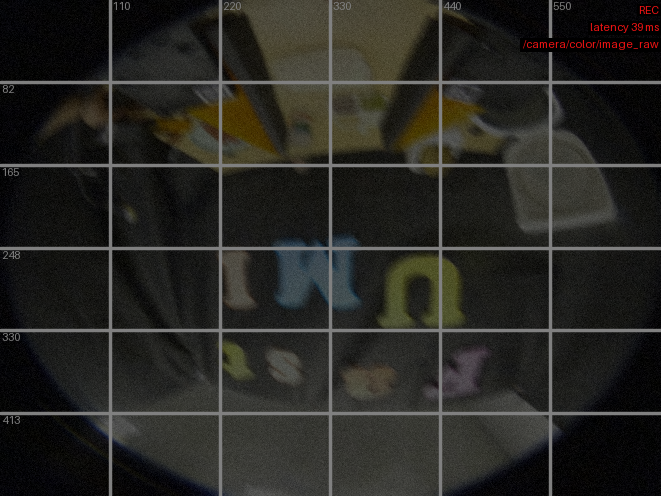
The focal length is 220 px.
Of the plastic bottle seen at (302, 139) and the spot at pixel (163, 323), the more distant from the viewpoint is the spot at pixel (163, 323).
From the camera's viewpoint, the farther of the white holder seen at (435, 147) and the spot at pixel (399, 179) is the spot at pixel (399, 179).
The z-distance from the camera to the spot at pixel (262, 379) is 95.7 cm.
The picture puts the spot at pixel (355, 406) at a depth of 86.3 cm.
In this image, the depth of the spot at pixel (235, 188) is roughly 96.6 cm.
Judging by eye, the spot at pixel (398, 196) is 84.4 cm from the camera.
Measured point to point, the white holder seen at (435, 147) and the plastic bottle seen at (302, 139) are 36.4 cm apart.
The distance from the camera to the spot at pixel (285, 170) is 93.8 cm.
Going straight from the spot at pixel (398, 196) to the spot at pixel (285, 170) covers 52.5 cm.
